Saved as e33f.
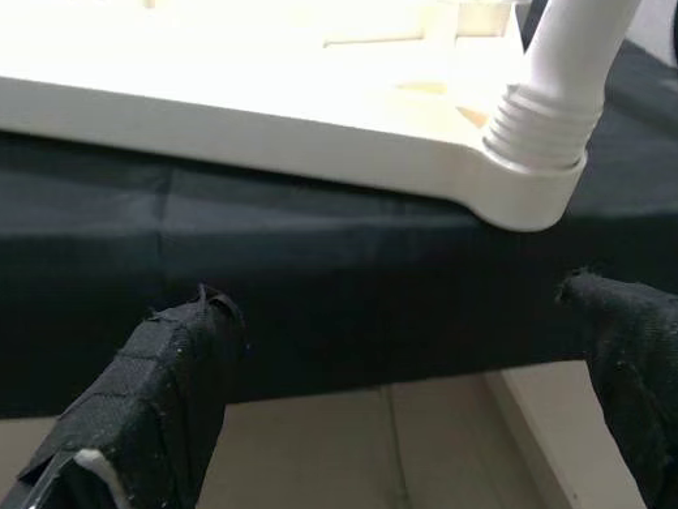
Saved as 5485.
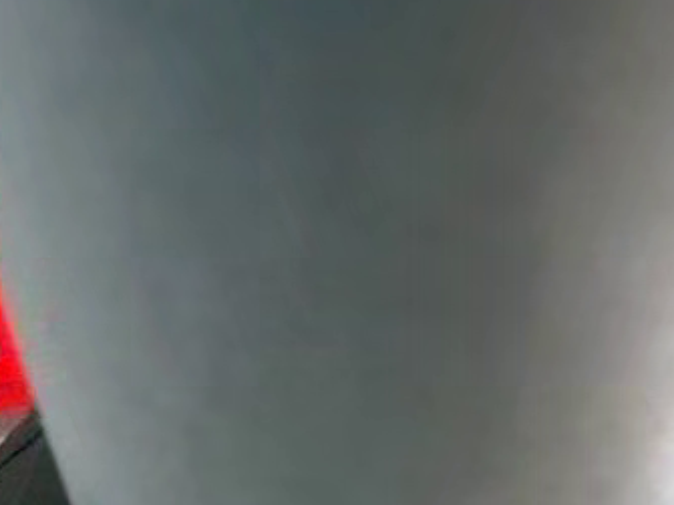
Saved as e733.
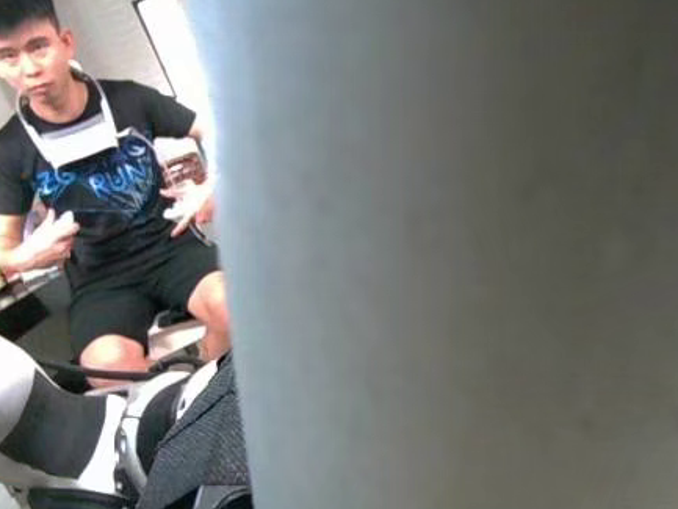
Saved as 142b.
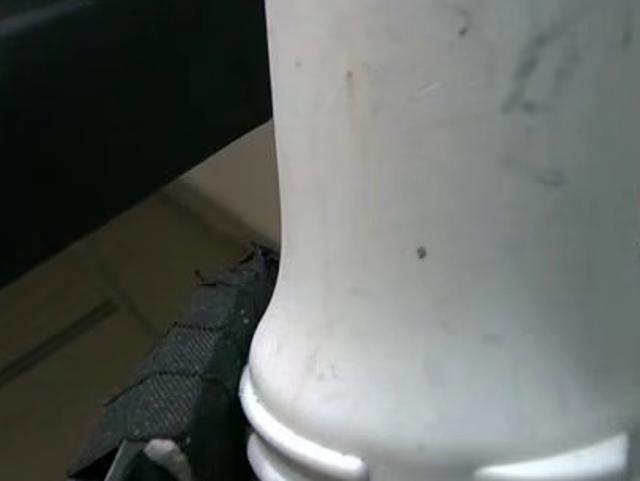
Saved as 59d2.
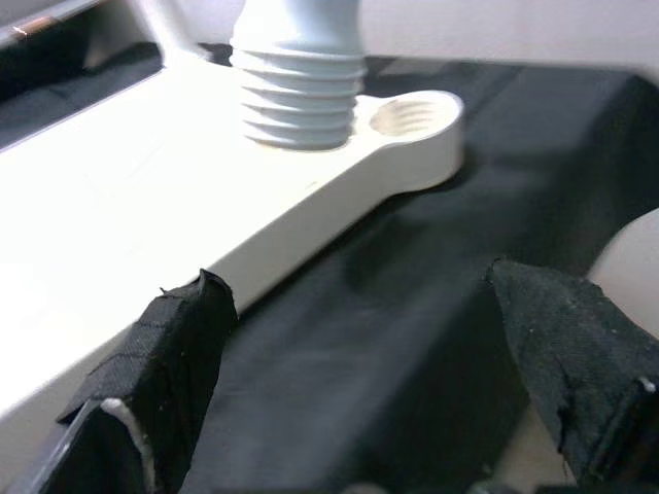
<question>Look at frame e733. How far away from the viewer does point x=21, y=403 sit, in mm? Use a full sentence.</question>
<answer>Point x=21, y=403 sits 323mm from the camera.</answer>
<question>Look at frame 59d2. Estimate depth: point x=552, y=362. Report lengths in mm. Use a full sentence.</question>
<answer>From the lens, point x=552, y=362 is about 78mm away.</answer>
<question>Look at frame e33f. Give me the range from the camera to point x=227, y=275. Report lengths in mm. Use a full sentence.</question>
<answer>The distance between the camera and point x=227, y=275 comes out to 246mm.</answer>
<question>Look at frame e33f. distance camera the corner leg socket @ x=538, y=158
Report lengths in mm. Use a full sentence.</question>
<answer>From the lens, the corner leg socket @ x=538, y=158 is about 241mm away.</answer>
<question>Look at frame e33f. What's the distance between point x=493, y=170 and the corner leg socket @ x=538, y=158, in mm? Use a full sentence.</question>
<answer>The segment joining point x=493, y=170 and the corner leg socket @ x=538, y=158 has a length of 21mm.</answer>
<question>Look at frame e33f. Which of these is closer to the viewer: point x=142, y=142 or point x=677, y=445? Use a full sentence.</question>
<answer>When point x=142, y=142 and point x=677, y=445 are compared by distance to the camera, the closer is point x=677, y=445.</answer>
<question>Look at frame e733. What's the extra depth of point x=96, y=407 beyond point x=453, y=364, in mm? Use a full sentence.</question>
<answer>The extra depth of point x=96, y=407 over point x=453, y=364 is 308mm.</answer>
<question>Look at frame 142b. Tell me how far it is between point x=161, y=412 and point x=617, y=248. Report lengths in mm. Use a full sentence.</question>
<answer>The distance of point x=161, y=412 from point x=617, y=248 is about 48mm.</answer>
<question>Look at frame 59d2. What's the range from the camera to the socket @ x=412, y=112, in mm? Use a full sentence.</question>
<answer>The socket @ x=412, y=112 has a depth from the camera of 270mm.</answer>
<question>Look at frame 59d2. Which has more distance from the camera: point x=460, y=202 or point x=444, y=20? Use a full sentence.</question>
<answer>Of point x=444, y=20 and point x=460, y=202, the more remote from the camera is point x=444, y=20.</answer>
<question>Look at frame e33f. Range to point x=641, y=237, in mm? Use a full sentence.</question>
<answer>Measured from the camera, point x=641, y=237 is 273mm away.</answer>
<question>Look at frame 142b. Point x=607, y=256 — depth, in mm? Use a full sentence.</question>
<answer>The camera is separated from point x=607, y=256 by 59mm.</answer>
